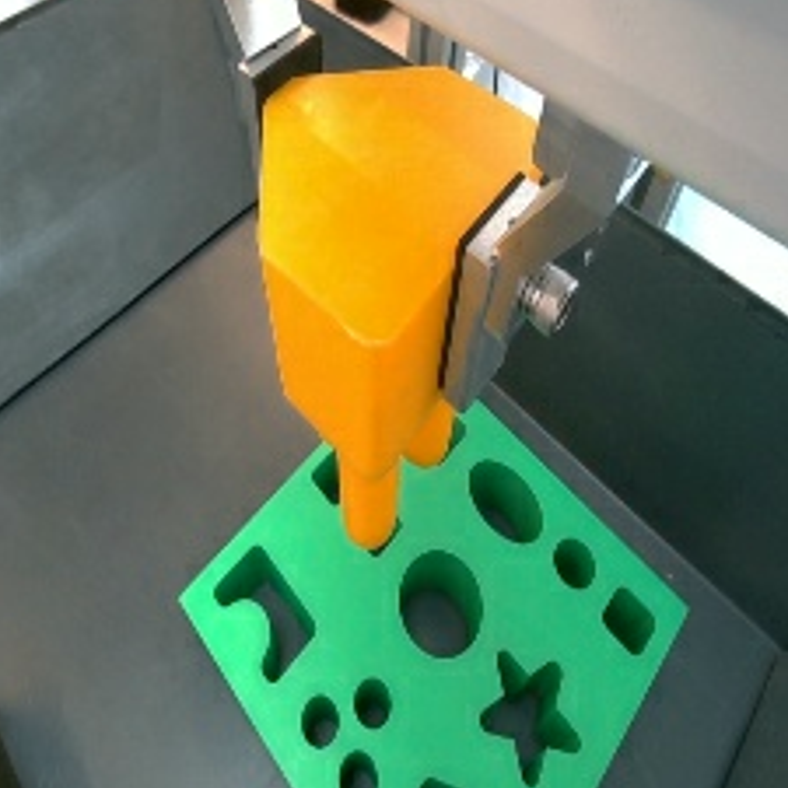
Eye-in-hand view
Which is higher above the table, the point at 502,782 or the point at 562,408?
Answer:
the point at 502,782
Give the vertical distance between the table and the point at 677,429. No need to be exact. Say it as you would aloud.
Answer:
seven centimetres
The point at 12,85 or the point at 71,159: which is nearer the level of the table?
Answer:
the point at 71,159
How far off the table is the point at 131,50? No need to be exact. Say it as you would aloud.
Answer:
fourteen centimetres
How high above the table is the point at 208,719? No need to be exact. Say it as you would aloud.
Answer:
zero centimetres
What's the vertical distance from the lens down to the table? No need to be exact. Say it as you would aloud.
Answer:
thirty-eight centimetres
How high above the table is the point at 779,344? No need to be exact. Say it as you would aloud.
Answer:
fifteen centimetres
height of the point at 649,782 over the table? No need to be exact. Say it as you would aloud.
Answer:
zero centimetres
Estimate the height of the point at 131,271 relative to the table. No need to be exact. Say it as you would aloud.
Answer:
two centimetres
